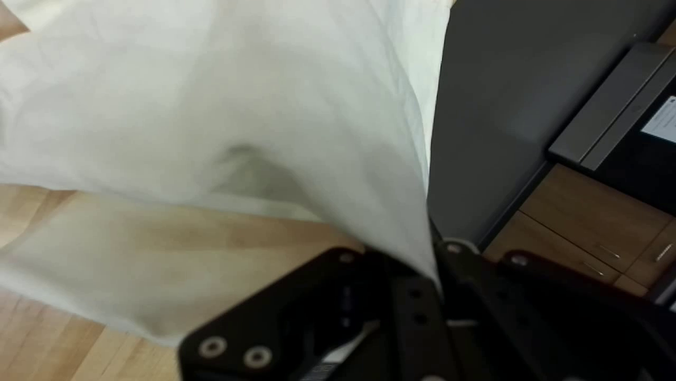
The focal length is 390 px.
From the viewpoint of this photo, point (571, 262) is 1867 mm away.
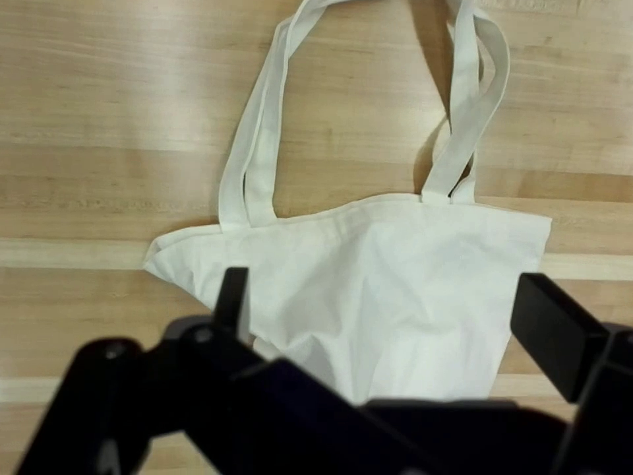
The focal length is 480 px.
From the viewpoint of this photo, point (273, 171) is 395 mm away.
